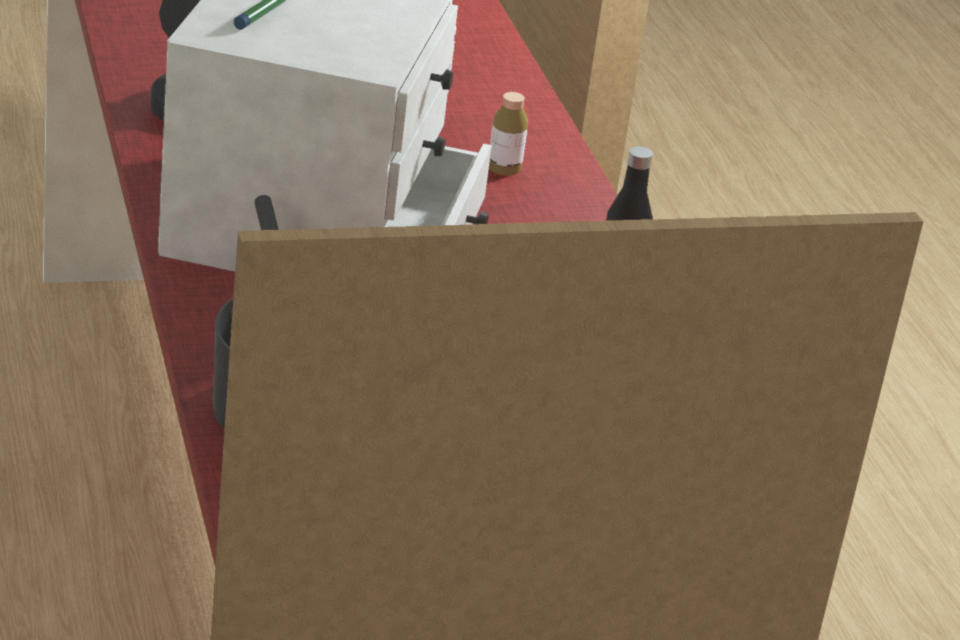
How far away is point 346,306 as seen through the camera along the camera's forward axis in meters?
2.21

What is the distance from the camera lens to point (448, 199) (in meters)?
3.12

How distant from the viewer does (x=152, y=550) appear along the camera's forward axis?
3633 millimetres

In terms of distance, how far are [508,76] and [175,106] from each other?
83.0cm

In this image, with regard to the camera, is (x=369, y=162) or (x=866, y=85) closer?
(x=369, y=162)

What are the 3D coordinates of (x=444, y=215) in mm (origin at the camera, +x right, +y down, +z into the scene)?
(-49, -144, 3080)

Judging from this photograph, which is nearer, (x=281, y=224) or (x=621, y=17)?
(x=281, y=224)

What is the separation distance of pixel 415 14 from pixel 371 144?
9.37 inches

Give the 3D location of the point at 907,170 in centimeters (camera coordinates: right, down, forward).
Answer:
(98.1, -34.3, 512.5)

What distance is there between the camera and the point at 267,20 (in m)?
2.86

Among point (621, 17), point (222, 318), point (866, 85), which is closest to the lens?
point (222, 318)

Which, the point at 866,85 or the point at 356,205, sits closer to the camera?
the point at 356,205

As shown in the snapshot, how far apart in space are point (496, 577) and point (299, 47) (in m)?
0.76

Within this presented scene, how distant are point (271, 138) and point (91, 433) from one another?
1.23 m

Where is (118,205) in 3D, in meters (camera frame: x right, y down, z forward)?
(-0.686, -0.217, 4.237)

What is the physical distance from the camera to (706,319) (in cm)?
233.5

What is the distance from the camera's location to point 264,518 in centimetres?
233.0

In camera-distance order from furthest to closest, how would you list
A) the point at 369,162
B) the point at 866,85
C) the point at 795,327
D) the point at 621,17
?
the point at 866,85, the point at 621,17, the point at 369,162, the point at 795,327

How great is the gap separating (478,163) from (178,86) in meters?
0.46

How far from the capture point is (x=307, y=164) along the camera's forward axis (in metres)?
2.82

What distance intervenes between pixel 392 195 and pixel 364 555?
605 mm

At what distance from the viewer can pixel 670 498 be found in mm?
2457

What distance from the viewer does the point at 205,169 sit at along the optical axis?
9.354 feet
